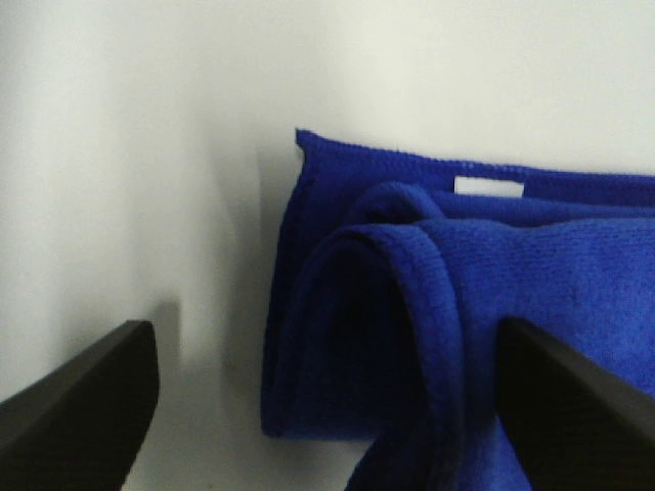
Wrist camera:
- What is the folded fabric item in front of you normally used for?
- It looks like a cloth or small towel, which is normally used for wiping or drying things.
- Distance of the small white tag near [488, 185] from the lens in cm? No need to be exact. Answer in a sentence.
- Relative to the camera, the small white tag near [488, 185] sits at a depth of 18 cm.
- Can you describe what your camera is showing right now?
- A crumpled, partly folded blue cloth with a small white tag lies on a pale surface, with two blurry dark gripper fingers at the lower edges.
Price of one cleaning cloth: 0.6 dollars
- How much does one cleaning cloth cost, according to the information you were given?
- One cleaning cloth costs 0.6 dollars.
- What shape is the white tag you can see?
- A small, thin rectangle.
